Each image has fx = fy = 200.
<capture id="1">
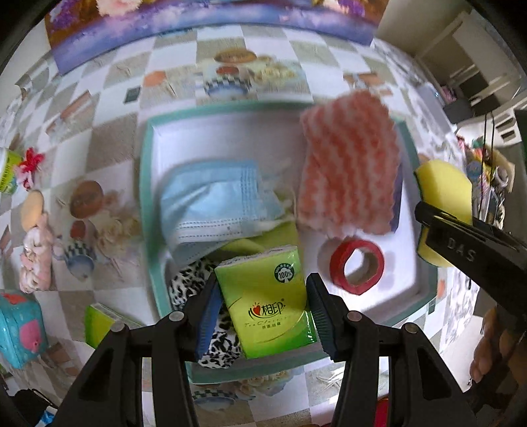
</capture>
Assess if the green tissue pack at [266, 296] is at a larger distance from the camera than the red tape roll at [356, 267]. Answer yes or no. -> no
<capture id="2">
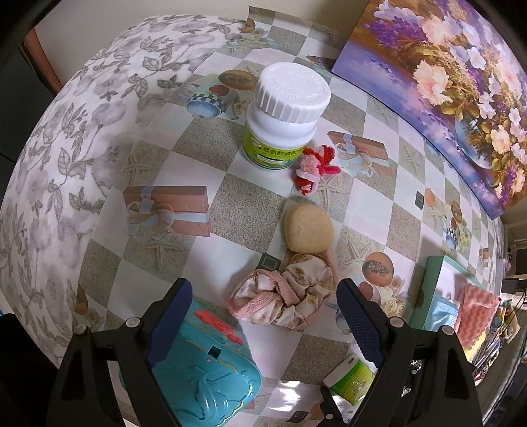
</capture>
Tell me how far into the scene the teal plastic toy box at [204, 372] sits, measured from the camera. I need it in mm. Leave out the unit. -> 82
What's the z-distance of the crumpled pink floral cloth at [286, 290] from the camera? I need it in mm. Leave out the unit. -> 162
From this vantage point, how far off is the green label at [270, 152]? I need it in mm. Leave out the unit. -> 158
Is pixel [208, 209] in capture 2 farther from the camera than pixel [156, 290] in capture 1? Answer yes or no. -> yes
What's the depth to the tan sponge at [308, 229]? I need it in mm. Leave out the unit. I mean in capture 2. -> 182
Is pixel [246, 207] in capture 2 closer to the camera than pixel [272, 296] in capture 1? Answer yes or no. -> no
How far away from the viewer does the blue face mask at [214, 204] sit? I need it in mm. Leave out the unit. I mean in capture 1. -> 131
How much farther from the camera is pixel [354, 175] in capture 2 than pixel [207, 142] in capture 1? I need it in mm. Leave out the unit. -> 47
